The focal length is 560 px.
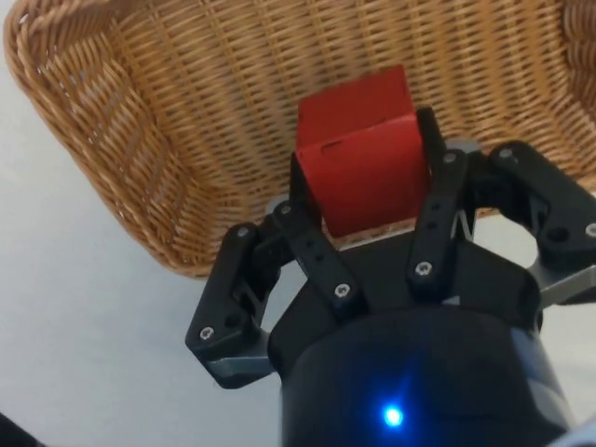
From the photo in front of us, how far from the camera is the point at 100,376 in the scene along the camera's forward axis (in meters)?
0.54

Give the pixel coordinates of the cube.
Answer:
[365, 163]

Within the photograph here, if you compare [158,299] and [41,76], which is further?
[158,299]

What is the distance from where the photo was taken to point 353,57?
0.33 meters

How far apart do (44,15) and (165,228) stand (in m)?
0.14

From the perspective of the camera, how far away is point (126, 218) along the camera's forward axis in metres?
0.34

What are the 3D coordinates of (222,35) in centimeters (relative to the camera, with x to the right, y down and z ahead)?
(-4.3, -11.1, 31.9)

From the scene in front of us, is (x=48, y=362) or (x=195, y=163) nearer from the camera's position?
(x=195, y=163)

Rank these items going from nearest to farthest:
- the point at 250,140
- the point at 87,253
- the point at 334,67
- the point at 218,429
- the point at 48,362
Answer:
1. the point at 334,67
2. the point at 250,140
3. the point at 87,253
4. the point at 48,362
5. the point at 218,429

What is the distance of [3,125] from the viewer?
0.37 metres

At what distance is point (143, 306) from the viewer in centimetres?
48.0

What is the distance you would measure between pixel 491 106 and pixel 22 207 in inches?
12.95

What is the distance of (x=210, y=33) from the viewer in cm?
31.8

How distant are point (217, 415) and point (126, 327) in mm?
152

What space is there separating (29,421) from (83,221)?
29.4cm

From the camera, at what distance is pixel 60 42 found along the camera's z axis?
286mm

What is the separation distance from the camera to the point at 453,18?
1.031 ft

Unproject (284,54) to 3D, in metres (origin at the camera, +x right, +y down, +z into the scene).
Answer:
(-0.009, -0.103, 0.325)
